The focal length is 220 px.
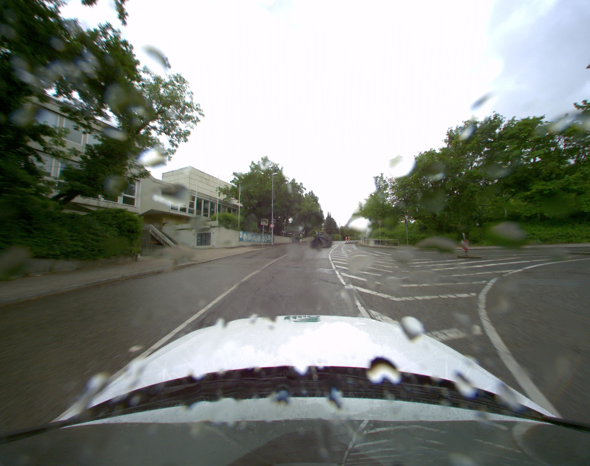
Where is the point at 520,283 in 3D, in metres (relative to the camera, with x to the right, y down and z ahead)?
(6.05, 1.40, 6.04)

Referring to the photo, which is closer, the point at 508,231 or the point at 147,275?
the point at 147,275

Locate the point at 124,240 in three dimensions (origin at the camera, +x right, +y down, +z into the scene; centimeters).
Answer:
(-941, 44, 1186)

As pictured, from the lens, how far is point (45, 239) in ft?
26.1

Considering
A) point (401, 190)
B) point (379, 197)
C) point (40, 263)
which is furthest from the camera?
point (379, 197)

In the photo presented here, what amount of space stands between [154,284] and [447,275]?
31.5 ft

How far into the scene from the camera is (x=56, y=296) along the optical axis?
18.2ft

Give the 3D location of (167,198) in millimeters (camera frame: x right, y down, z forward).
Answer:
(-18585, -4586, 31232)

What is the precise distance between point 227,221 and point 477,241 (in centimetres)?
2789

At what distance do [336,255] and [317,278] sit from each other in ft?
28.7

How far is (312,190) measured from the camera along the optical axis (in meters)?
70.5

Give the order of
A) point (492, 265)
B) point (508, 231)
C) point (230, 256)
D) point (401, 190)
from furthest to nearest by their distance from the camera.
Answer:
point (401, 190)
point (508, 231)
point (230, 256)
point (492, 265)

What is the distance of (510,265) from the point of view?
352 inches

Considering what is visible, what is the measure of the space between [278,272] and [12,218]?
9608 millimetres

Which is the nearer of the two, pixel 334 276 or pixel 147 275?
pixel 334 276

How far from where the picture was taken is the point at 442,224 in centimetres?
2551

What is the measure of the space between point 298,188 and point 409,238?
19288 mm

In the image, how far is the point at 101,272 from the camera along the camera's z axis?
8444 millimetres

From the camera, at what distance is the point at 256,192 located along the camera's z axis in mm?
34261

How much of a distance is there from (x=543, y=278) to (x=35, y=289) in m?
14.1

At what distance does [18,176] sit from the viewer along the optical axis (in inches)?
256

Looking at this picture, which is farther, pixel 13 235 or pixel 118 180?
pixel 118 180

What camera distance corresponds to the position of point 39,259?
761 cm
